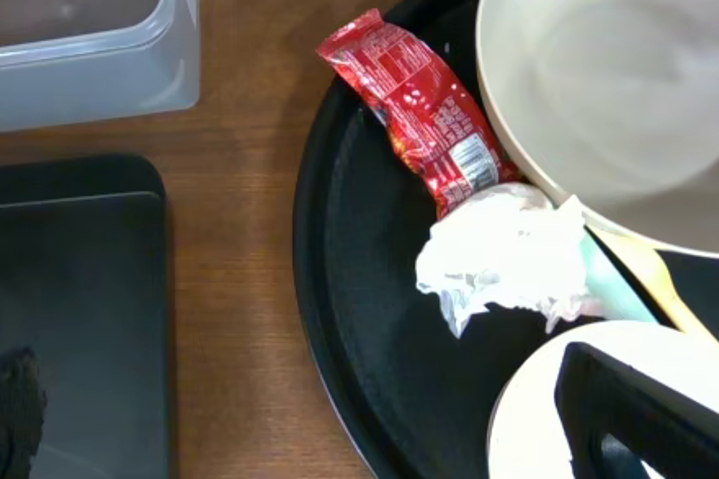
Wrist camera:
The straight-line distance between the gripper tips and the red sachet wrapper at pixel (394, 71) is 20.8 centimeters.
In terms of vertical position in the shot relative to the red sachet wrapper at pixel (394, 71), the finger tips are further down.
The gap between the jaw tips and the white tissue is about 17.8 centimeters.
